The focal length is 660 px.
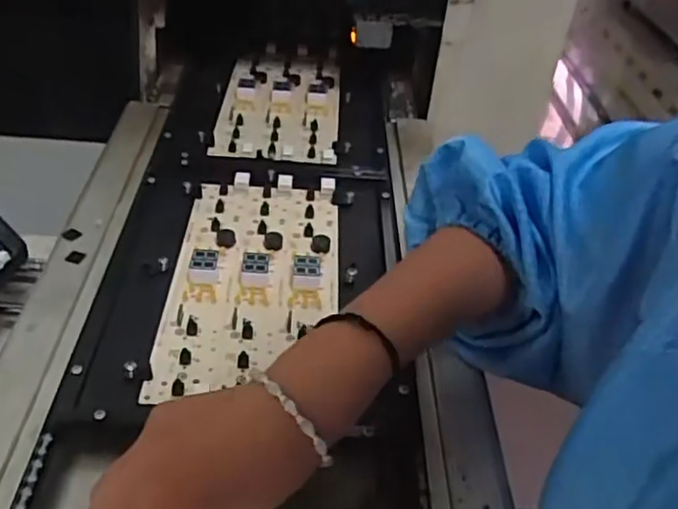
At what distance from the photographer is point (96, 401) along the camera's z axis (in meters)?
0.418

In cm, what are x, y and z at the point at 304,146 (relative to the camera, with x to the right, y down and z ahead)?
(-3.6, -11.2, 68.7)

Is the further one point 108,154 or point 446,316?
point 108,154

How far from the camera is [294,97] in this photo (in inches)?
29.55

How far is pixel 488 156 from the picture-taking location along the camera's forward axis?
0.401 m

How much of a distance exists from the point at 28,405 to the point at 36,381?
0.061ft

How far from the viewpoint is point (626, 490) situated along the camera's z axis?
0.993 feet

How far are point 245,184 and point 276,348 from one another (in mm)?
204

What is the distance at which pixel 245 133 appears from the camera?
704mm

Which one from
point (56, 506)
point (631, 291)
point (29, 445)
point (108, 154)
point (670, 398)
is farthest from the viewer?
point (108, 154)

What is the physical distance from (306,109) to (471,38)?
19.5 centimetres

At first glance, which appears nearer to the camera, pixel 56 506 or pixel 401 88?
pixel 56 506

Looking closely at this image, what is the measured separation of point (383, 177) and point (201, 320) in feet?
0.832

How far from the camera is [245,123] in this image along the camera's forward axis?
71.8 centimetres

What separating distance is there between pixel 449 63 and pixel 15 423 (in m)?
0.559

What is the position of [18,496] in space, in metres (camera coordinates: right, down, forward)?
(-0.187, 0.141, 0.377)

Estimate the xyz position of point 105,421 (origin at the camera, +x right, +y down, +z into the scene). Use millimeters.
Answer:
(-148, 105, 412)

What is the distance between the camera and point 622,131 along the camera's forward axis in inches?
15.53

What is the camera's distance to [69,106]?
2.703 feet

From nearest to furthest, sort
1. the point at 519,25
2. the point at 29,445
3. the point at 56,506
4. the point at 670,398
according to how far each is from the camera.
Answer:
the point at 670,398 < the point at 29,445 < the point at 56,506 < the point at 519,25

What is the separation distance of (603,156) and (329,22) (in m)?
0.546

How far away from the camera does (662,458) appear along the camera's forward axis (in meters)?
0.296

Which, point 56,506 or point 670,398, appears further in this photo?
point 56,506
